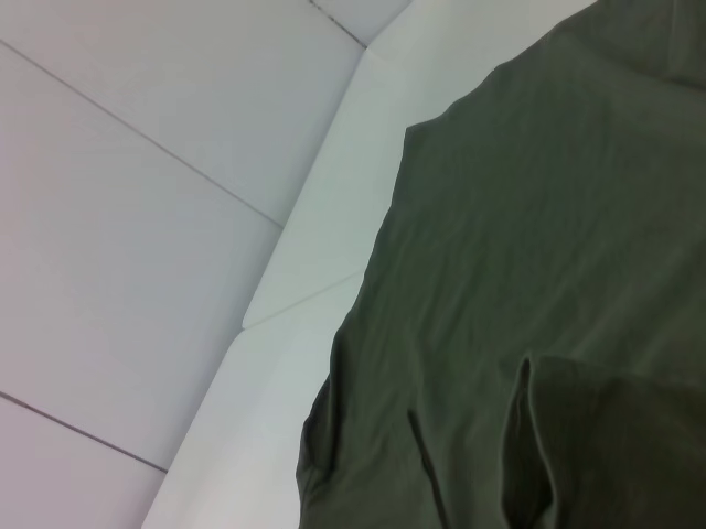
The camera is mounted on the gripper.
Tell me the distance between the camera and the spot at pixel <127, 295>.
87.7 cm
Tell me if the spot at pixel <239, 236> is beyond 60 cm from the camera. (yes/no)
yes
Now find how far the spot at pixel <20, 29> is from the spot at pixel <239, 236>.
39.5 cm
